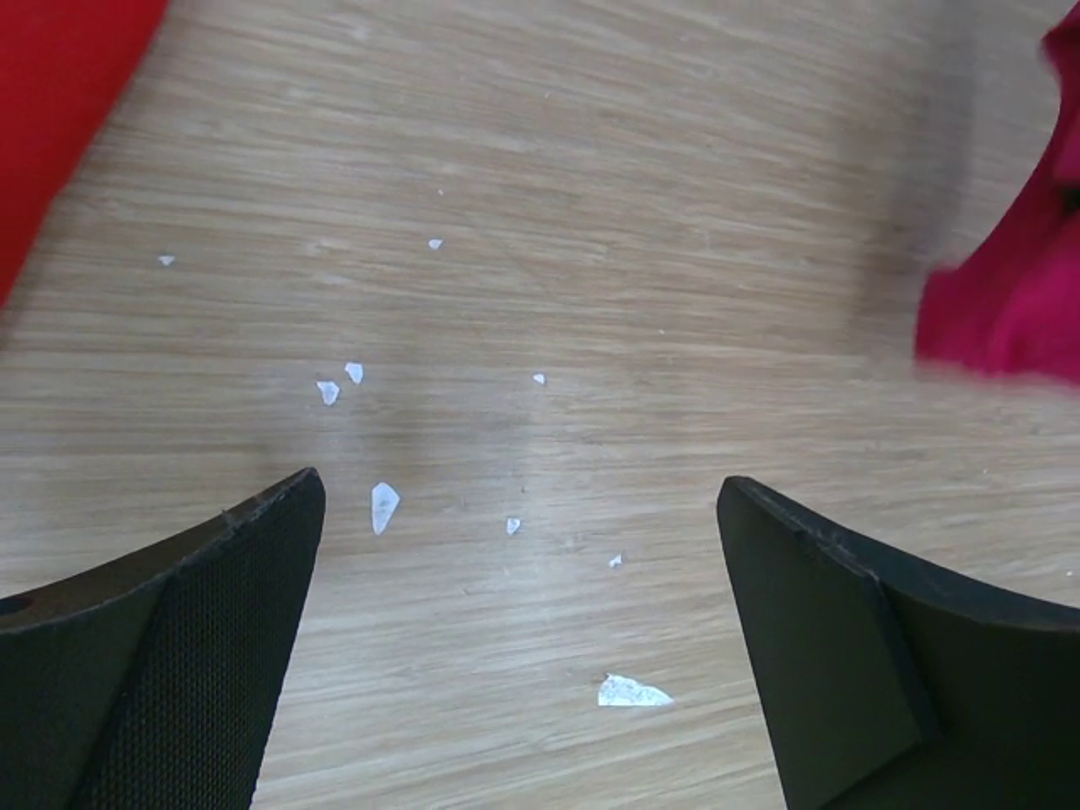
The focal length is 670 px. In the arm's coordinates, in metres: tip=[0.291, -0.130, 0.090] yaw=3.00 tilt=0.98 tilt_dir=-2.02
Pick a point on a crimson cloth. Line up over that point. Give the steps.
Crimson cloth: pixel (70, 51)
Going straight down, the gripper lands at: (429, 470)
Error right in the image ~ -0.099 m
Error up in the image ~ 0.108 m
Image right, in the arm's axes = (cos(yaw), sin(yaw)) = (cos(3.00), sin(3.00)) = (-0.990, 0.141)
Image up, in the arm's axes = (-sin(yaw), cos(yaw)) = (-0.141, -0.990)
Move = error right * image right + error up * image up = -0.099 * (-0.990, 0.141) + 0.108 * (-0.141, -0.990) = (0.083, -0.121) m
New position = tip + move = (0.291, -0.130) + (0.083, -0.121) = (0.374, -0.251) m
Length of the move = sqrt(0.083**2 + (-0.121)**2) = 0.147 m
Lined up already (within 0.02 m)? 0.147 >= 0.02, so no
